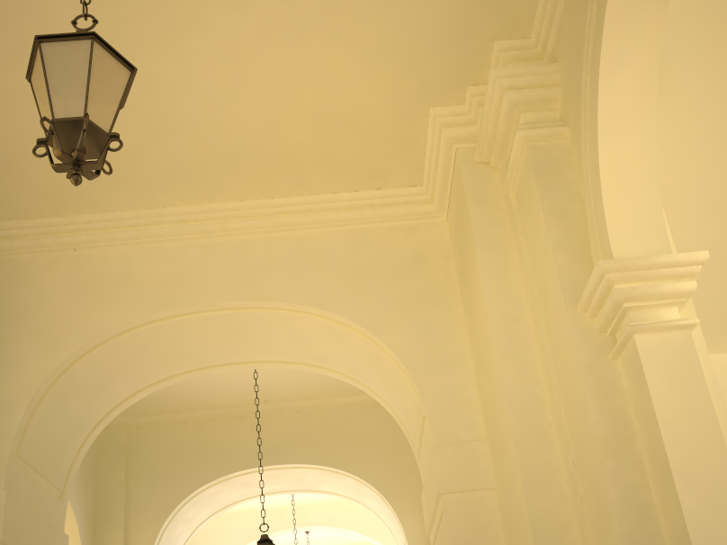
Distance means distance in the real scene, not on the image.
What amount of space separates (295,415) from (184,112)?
5.88 m

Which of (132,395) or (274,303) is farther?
(132,395)

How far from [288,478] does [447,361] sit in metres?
5.54

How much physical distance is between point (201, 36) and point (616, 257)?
3413 millimetres

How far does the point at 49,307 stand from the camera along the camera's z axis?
735 centimetres

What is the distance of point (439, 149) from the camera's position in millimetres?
7239

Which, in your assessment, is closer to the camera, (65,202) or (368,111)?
(368,111)

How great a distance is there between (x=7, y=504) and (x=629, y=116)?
555cm

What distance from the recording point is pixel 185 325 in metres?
7.60

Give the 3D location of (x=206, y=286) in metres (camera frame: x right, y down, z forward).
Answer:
(-1.46, 0.14, 7.46)

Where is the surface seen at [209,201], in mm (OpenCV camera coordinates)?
(-1454, -645, 7696)

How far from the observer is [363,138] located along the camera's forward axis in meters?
7.20

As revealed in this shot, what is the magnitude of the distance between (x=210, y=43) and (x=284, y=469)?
6817mm

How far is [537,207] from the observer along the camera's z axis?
5.79 meters

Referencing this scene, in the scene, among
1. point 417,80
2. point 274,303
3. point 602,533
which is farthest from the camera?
point 274,303

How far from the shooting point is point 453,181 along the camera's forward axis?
727 cm

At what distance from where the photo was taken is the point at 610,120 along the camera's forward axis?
5.11 metres

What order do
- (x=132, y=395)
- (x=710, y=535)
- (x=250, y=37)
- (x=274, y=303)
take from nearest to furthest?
(x=710, y=535) < (x=250, y=37) < (x=274, y=303) < (x=132, y=395)

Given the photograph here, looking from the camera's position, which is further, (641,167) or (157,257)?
(157,257)

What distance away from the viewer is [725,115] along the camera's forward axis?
24.9 ft

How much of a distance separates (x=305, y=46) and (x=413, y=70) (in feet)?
2.93

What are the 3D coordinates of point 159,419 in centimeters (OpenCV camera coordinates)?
(-300, 216, 1149)

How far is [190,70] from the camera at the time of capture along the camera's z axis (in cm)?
641
